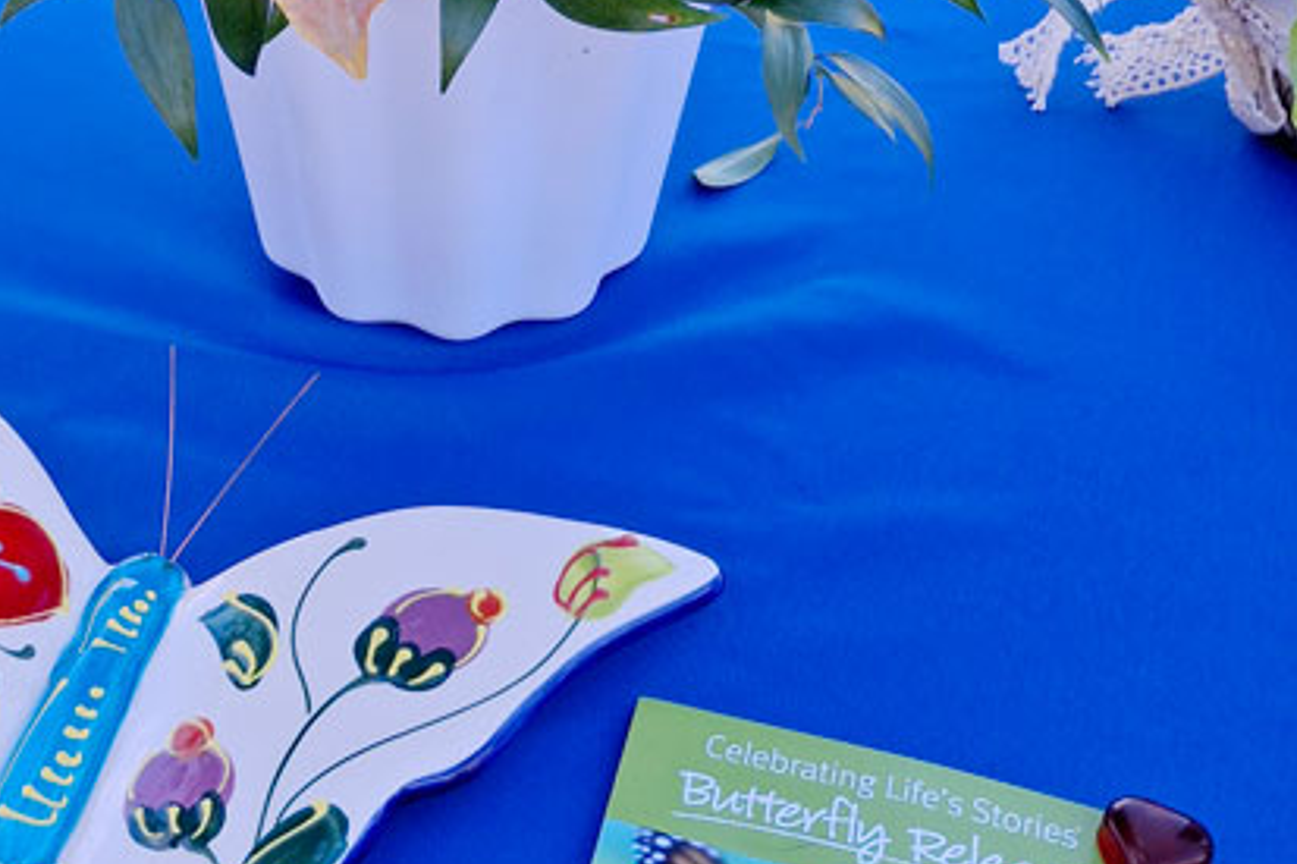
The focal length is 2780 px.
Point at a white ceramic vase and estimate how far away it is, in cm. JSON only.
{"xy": [463, 161], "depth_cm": 80.9}
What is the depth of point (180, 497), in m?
0.819
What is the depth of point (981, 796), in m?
0.741
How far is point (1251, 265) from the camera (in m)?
0.911
